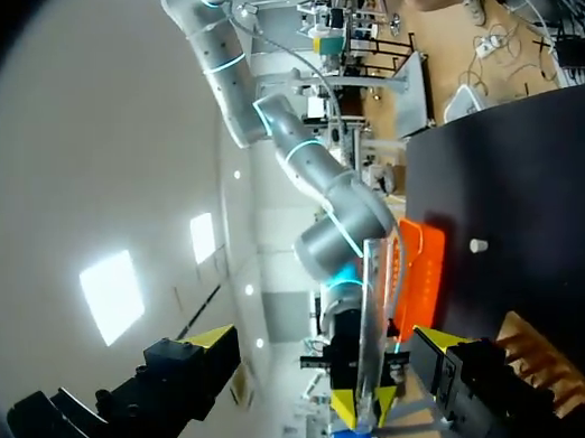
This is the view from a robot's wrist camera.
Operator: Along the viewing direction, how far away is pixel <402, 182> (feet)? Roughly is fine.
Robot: about 7 feet
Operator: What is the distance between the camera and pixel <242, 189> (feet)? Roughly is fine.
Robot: about 16 feet
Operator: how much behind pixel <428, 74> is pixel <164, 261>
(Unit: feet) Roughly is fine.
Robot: about 2 feet
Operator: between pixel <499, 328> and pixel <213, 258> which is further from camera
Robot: pixel <213, 258>
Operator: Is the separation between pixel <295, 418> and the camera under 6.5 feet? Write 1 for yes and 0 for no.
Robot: 0
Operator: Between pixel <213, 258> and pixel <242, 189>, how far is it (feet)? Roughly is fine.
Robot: about 6 feet
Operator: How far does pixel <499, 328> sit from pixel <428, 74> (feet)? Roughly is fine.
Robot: about 7 feet
